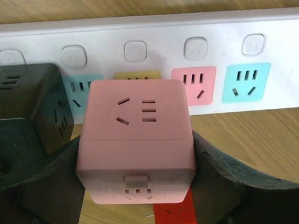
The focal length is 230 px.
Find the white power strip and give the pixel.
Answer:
(163, 31)

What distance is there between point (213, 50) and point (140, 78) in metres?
0.06

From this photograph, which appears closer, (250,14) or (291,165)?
(250,14)

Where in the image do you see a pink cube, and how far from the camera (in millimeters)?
[137, 133], 119 millimeters

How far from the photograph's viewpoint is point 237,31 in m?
0.15

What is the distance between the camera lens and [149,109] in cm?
12.8

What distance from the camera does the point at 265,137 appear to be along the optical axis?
25.7 centimetres

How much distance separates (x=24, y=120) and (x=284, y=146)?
0.27 metres

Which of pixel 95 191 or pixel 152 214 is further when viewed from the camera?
pixel 152 214

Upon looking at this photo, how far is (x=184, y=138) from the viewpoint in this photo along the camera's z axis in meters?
0.12

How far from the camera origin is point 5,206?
6.1cm

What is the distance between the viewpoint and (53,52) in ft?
0.51

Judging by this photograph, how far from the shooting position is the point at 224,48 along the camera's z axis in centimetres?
15.9

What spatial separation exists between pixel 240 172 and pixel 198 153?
29 mm

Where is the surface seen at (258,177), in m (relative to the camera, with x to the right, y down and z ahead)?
(0.034, 0.021, 0.073)

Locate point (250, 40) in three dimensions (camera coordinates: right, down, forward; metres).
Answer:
(0.070, -0.049, 0.156)

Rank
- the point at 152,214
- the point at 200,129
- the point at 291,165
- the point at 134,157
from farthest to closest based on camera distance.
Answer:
the point at 152,214
the point at 291,165
the point at 200,129
the point at 134,157

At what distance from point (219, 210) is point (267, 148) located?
0.22m

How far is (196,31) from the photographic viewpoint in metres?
0.15
